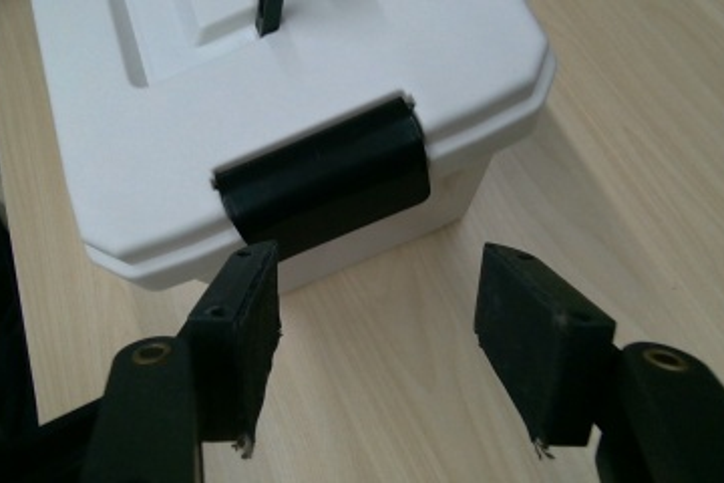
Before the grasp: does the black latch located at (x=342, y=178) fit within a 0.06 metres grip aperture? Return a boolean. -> true
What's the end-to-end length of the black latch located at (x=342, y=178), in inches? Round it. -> 3
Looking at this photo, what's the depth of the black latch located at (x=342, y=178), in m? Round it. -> 0.14
